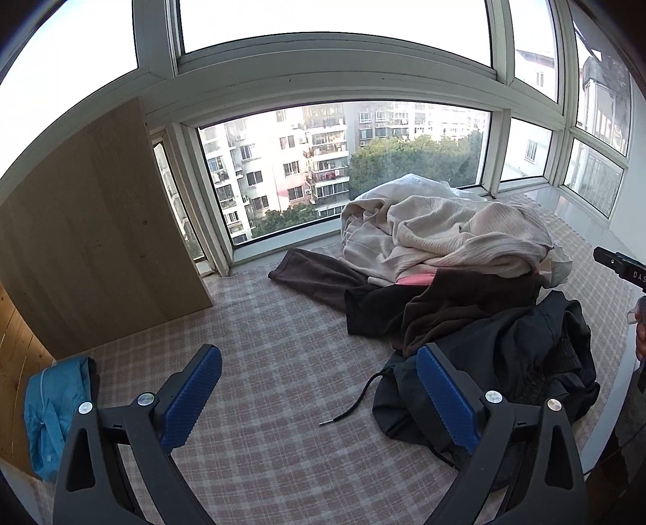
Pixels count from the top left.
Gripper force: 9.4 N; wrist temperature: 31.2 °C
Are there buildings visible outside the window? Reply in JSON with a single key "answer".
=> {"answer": "yes"}
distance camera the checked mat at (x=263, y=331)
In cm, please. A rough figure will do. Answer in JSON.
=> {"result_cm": 38}
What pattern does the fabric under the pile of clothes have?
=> It has a checked pattern of crossing lines.
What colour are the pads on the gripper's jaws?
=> Dark blue
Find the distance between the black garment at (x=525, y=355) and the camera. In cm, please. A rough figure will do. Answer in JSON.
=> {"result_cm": 20}
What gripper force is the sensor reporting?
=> The gripper force reading is 9.4 N.
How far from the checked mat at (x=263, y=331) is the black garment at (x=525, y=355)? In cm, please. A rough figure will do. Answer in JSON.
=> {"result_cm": 37}
